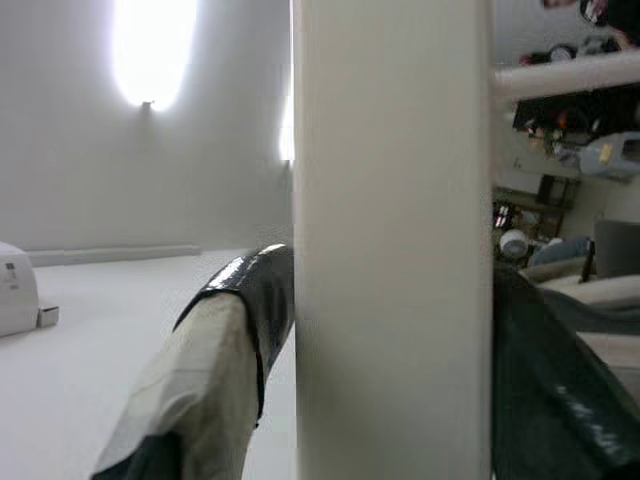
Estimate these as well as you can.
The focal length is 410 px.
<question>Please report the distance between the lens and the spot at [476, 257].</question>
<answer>67 mm</answer>
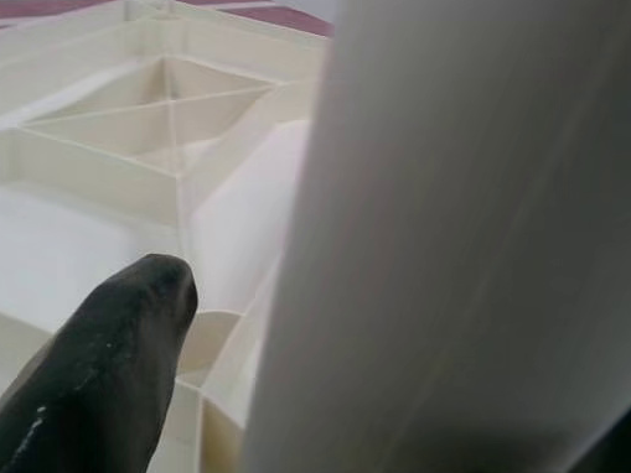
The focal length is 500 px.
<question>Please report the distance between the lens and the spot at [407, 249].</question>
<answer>63 mm</answer>
